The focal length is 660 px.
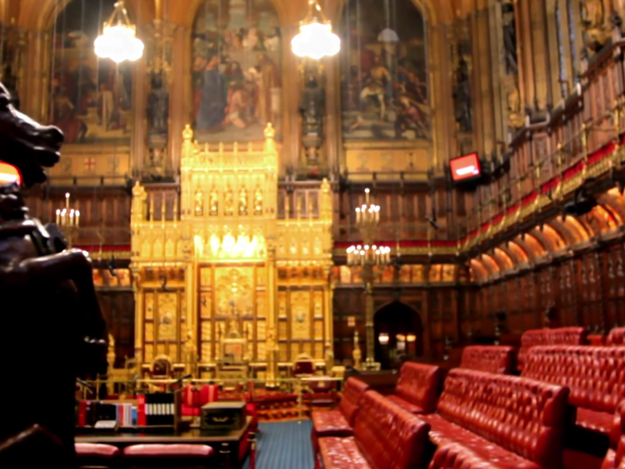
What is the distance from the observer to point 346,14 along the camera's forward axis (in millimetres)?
28622

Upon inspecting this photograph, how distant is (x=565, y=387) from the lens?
15.0ft

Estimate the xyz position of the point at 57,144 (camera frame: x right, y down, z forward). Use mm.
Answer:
(-1081, -381, 2756)

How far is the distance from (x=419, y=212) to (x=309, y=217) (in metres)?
6.04

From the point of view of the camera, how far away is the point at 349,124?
2769 centimetres

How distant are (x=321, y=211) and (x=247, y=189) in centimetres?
258

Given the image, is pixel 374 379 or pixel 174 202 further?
pixel 174 202

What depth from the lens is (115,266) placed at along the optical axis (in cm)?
2380

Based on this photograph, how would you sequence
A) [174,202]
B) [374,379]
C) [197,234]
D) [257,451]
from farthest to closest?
1. [174,202]
2. [197,234]
3. [374,379]
4. [257,451]

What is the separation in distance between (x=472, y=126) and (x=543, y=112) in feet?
19.0

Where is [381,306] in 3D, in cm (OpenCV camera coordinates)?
(254, 266, 2449)

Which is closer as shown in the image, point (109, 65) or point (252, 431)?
point (252, 431)

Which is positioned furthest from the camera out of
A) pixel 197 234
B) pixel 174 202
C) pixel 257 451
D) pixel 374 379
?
pixel 174 202

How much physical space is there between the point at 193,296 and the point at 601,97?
42.2ft

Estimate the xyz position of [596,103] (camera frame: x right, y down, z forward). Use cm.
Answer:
(708, -326, 1681)

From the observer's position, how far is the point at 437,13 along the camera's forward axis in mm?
28242

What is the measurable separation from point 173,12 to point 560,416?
1044 inches

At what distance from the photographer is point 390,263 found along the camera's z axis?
22.8 metres

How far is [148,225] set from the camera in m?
21.4

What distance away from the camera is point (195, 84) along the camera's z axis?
27.7 m

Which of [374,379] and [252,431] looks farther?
[374,379]

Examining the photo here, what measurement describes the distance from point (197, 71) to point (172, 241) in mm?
9679

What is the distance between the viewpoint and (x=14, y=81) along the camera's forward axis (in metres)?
26.4
